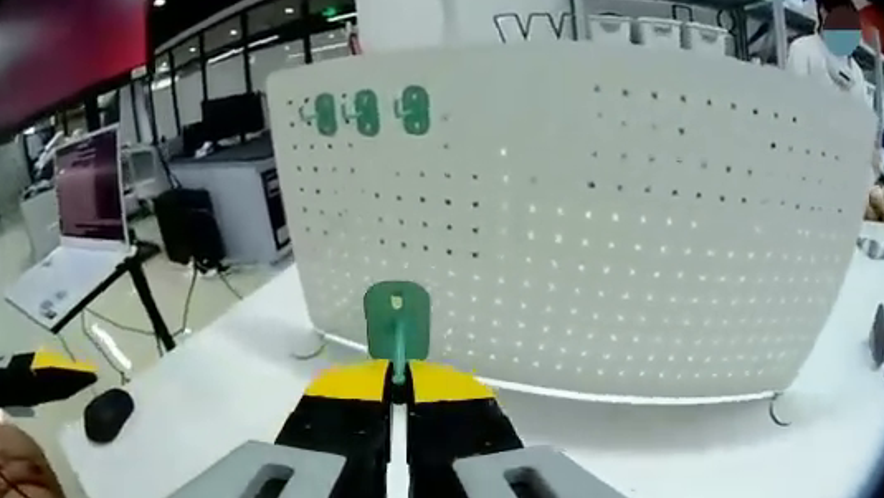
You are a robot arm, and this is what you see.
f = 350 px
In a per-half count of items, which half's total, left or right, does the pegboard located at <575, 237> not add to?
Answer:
left
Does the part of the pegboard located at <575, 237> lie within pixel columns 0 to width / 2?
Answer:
no
